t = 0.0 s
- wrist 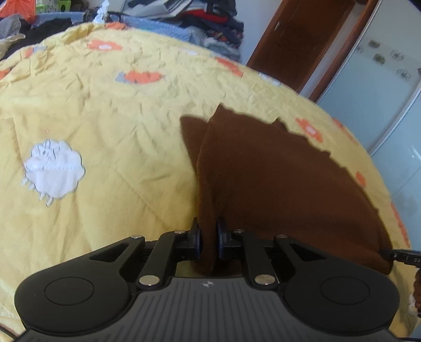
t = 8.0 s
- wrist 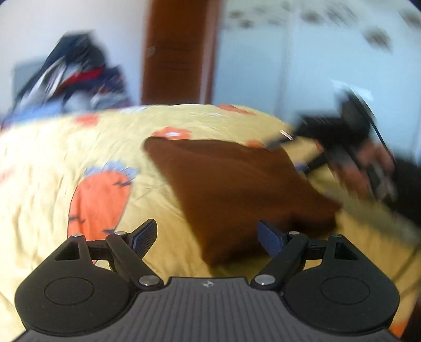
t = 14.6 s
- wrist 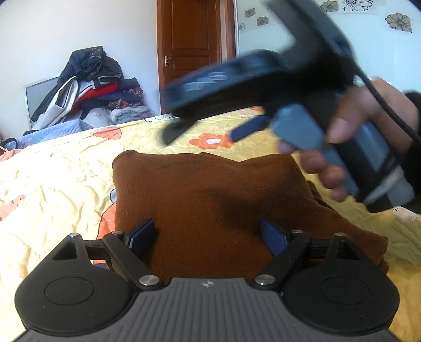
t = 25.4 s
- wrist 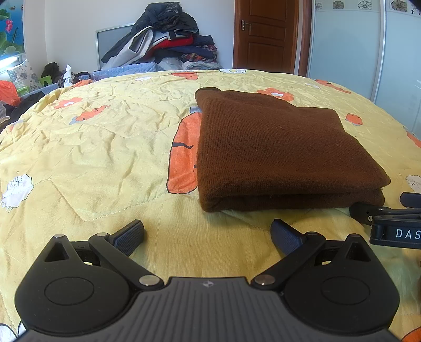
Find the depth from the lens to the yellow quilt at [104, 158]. ~0.219 m
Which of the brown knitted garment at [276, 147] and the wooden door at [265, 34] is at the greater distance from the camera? the wooden door
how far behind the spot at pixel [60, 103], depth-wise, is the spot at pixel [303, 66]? ~0.894 m
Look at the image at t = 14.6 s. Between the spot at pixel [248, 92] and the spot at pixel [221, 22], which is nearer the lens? the spot at pixel [248, 92]
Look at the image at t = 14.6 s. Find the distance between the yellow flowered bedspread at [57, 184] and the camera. ~0.271 m
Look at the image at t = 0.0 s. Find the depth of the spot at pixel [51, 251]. ~0.096 m
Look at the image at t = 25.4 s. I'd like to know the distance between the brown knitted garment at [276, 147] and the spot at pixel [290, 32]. ~2.847 m
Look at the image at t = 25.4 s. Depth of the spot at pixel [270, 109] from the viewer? ~0.236 m
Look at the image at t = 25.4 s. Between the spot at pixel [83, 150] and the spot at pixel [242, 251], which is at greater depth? the spot at pixel [83, 150]
